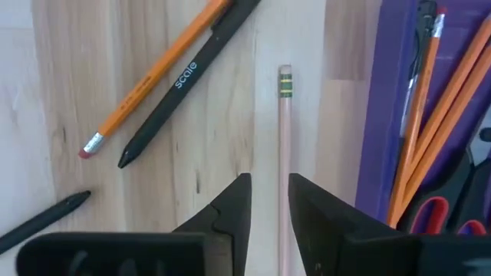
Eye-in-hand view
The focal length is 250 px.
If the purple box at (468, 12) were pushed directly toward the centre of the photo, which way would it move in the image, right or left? left
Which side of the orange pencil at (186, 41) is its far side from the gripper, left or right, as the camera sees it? left
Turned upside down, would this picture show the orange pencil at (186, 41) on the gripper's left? no
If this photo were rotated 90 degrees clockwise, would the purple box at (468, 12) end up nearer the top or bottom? bottom
